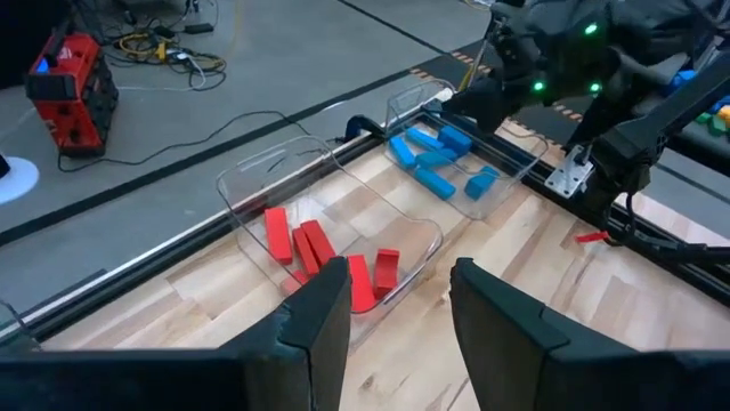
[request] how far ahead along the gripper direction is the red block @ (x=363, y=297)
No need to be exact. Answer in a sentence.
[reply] Ignoring sideways offset, the red block @ (x=363, y=297) is ahead of the fingertips along the gripper's pointing direction by 30 cm.
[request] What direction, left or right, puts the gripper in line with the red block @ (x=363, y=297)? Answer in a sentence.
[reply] The red block @ (x=363, y=297) is positioned to the gripper's left.
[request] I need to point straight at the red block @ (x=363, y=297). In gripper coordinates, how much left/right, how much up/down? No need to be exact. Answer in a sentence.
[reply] In gripper coordinates, pointing the fingers straight at the red block @ (x=363, y=297) calls for a shift of 2 cm left and 21 cm down.
